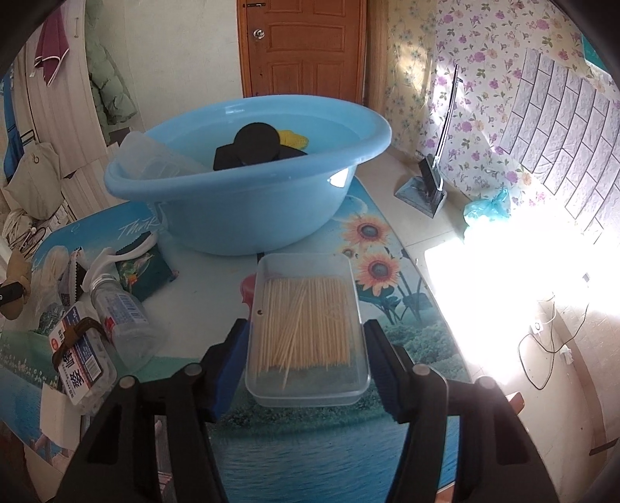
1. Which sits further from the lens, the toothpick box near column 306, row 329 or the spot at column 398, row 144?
Probably the spot at column 398, row 144.
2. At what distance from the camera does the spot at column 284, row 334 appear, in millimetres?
Depth: 135 mm.
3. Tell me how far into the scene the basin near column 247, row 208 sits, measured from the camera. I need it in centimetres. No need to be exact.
Roughly 13 cm.
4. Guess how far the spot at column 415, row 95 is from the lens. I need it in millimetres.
Around 1099 mm.
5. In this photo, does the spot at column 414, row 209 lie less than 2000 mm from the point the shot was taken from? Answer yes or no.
yes
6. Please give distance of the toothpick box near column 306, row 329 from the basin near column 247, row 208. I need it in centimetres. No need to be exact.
I'd say 8 cm.
